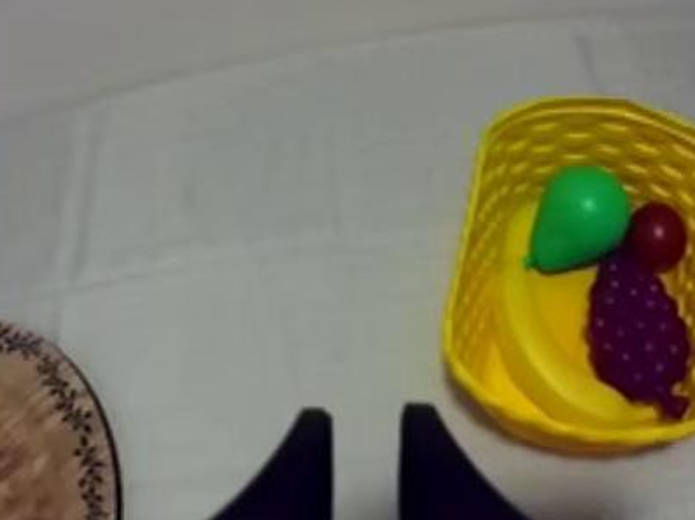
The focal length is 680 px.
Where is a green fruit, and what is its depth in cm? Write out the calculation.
Position in the image: (583, 216)
Endpoints: (569, 268), (596, 167)
Apparent size = √((596 - 569)² + (268 - 167)²) = 105 px
Physical size ≈ 7.2 cm
Distance = focal length × physical size / apparent size = 680 × 7.2 / 105 = 46.6 cm
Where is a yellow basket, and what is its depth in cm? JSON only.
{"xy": [673, 165], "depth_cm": 44.0}
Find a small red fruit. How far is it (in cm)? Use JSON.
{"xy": [657, 235], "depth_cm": 43.9}
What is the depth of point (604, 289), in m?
0.434
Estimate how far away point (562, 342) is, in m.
0.450
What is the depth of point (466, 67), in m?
0.569
